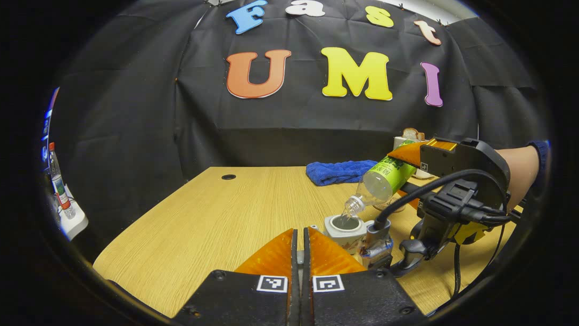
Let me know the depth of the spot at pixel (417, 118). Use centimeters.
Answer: 62.3 cm
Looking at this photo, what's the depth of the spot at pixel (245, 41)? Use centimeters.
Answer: 61.5 cm
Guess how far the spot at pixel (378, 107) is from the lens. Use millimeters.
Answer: 632 mm
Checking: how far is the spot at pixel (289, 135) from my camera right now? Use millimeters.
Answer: 677 mm
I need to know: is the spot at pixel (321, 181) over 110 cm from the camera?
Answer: no
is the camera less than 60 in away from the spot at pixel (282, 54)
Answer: yes
